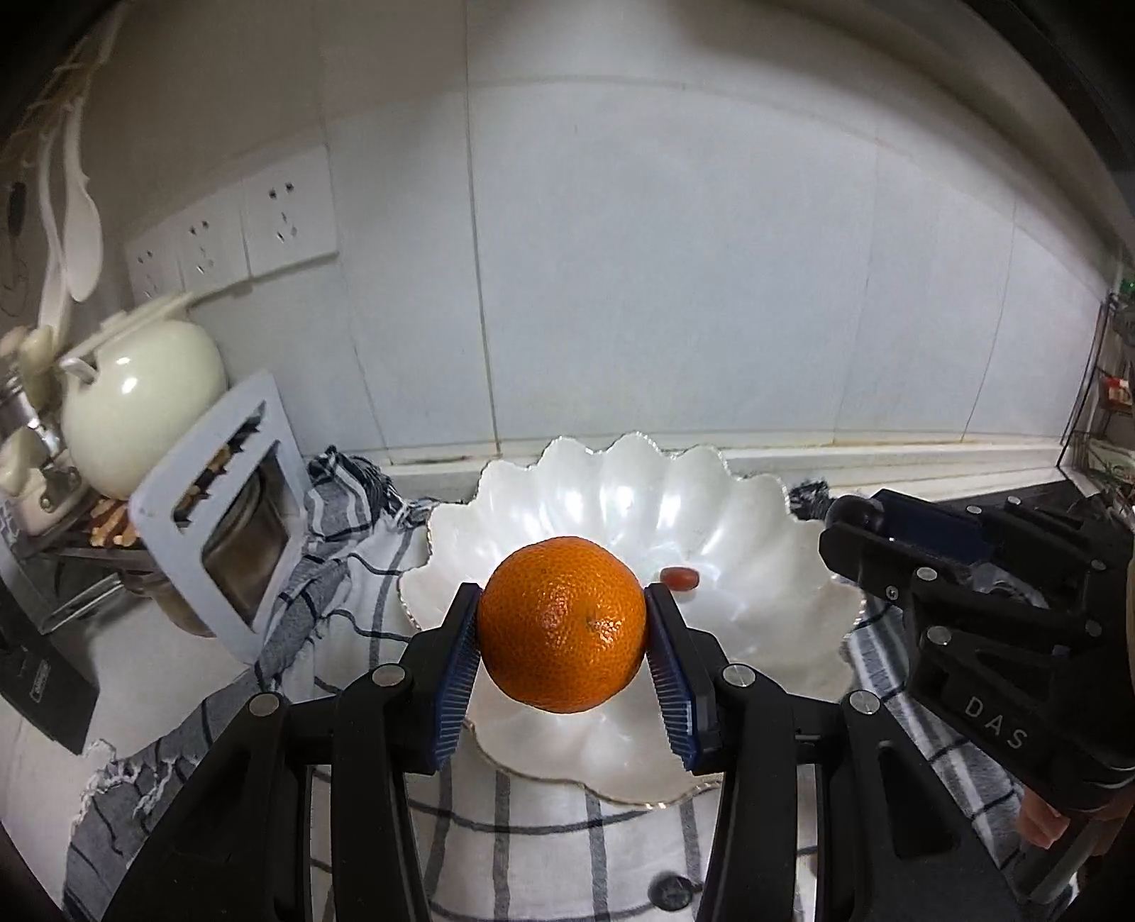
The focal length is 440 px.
Input: To bring the white scalloped bowl at 778,613 to the orange at 561,615, is the motion to the right or to the left in the image?
Output: left
Input: Is the orange at 561,615 narrow enough for the fingers, given they open to 0.052 m?
Output: yes
Input: Along the camera's depth axis, is the white scalloped bowl at 778,613 closer or farther than the orange at 561,615?
Output: farther
